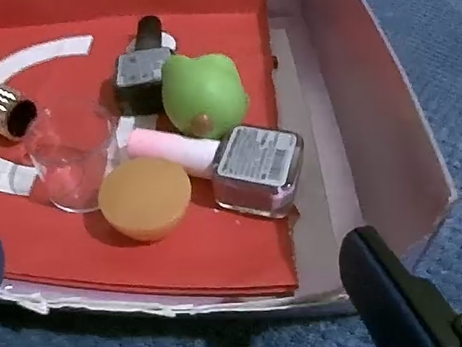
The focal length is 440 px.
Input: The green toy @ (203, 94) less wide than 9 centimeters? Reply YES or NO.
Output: YES
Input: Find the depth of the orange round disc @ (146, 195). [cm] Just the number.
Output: 17.4
